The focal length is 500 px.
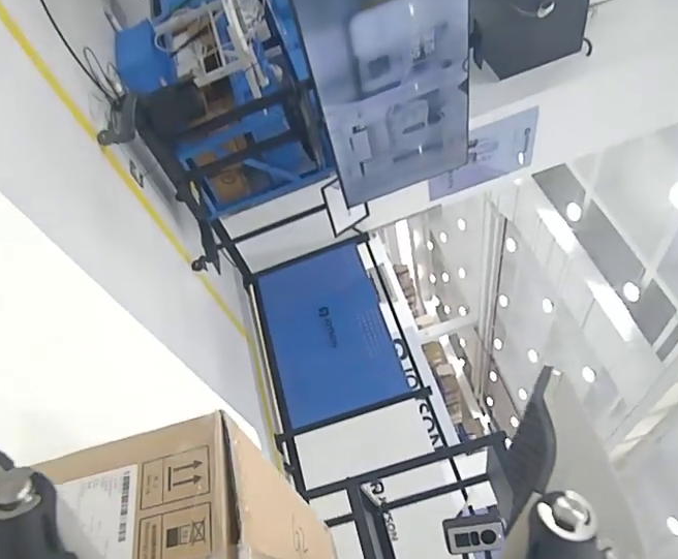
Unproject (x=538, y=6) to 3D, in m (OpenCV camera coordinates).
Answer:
(1.300, -1.770, 3.529)

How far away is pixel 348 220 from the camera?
3571mm

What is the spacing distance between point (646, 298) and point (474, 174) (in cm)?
256.7

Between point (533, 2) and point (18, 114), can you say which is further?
point (533, 2)

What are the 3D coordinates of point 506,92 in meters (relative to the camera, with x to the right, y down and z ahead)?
(1.180, -1.309, 3.771)

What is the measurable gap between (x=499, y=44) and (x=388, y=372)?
2374mm

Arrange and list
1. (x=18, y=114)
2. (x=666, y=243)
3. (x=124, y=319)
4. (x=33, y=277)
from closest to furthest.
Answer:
(x=33, y=277)
(x=124, y=319)
(x=18, y=114)
(x=666, y=243)

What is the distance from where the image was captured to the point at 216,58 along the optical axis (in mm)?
3087

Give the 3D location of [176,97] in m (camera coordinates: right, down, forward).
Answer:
(-0.824, -0.918, 2.576)

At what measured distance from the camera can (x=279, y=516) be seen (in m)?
0.37

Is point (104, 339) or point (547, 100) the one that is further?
point (547, 100)

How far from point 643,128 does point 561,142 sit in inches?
26.72

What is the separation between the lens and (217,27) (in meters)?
3.18

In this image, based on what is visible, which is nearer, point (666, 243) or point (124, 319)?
point (124, 319)

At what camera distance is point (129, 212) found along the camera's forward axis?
2.41 meters

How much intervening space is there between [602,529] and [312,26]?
2.62 metres

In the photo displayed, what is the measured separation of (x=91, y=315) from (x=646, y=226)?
565.7 centimetres

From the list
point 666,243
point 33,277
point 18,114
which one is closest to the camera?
point 33,277

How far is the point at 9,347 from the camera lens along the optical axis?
0.36 metres

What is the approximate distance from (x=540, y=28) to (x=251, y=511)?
4034 mm

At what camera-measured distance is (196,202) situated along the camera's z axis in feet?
10.36

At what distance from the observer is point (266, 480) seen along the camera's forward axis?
1.207 ft

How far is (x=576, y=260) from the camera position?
216.54 inches
